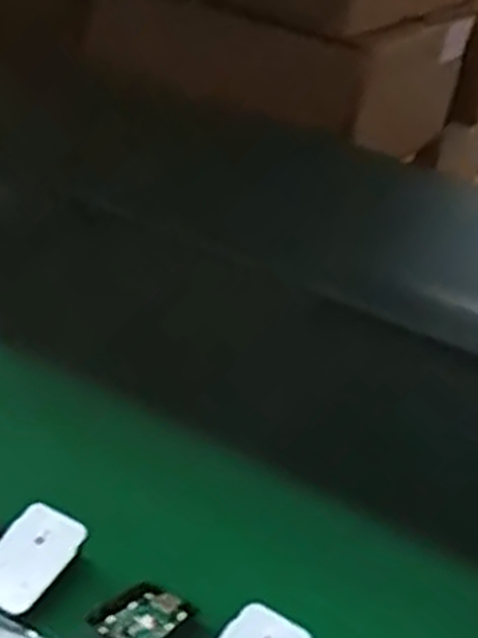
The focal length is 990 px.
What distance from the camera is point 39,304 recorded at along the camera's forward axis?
69.32 inches

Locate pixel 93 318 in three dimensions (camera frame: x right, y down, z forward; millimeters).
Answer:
(-261, 0, 1760)

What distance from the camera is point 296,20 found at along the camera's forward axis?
161.0 cm

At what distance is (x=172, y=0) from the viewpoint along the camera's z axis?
1665 millimetres

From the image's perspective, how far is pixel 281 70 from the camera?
1645mm

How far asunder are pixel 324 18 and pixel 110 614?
1215 mm

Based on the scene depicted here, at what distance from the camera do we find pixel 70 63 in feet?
5.620

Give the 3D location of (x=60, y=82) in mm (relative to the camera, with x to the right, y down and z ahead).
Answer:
(-304, -393, 1721)

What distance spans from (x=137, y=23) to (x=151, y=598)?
1.298 m

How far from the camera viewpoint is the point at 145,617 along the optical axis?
55.0 centimetres

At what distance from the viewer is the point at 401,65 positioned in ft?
5.455

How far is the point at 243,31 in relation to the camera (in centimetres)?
165.5

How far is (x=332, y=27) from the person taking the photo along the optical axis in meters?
1.588

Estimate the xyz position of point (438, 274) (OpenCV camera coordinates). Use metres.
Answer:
(0.242, -0.050, 1.252)
